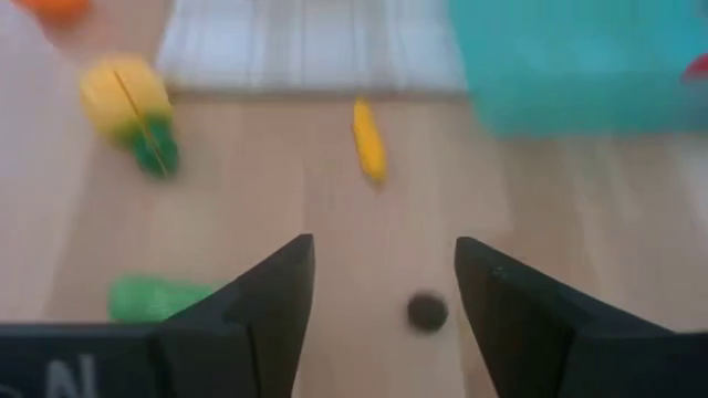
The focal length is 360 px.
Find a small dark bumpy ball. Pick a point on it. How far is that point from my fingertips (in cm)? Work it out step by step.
Where the fingertips would meet: pixel (387, 258), depth: about 10.9 cm
Small dark bumpy ball: pixel (426, 305), depth: about 21.5 cm
Forward = object depth - fingertip depth = 21.5 - 10.9 = 10.6 cm
Right of the fingertips: about 3.4 cm
Down from the fingertips: about 4.7 cm
Total distance = sqrt(forward^2 + right^2 + down^2) = sqrt(10.6^2 + 3.4^2 + 4.7^2) = 12.1 cm
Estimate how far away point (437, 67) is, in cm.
27.9
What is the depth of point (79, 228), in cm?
21.9
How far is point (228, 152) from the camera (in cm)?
24.5
